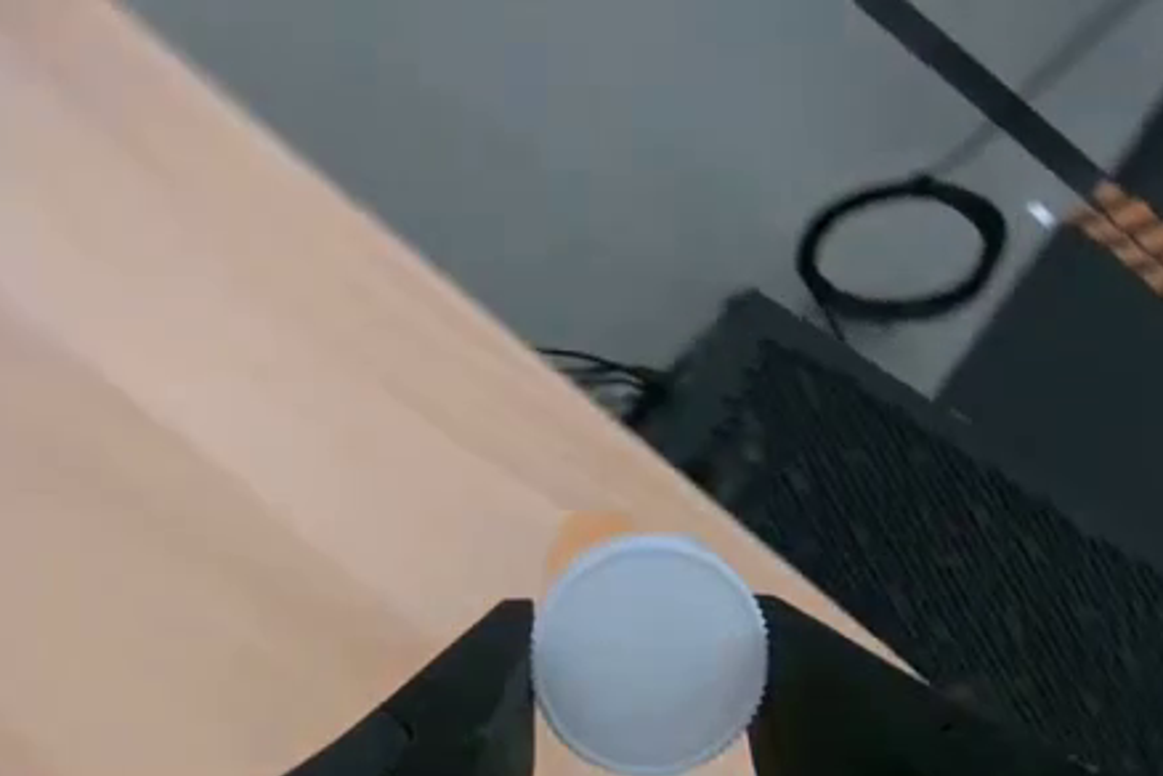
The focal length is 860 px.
Compare the shelf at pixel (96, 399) with the white cap: which one is closer to the camera?
Answer: white cap
Confirm or deny: the white cap is wider than 1.1 cm. Write 1 for yes and 0 for no.
Answer: 1
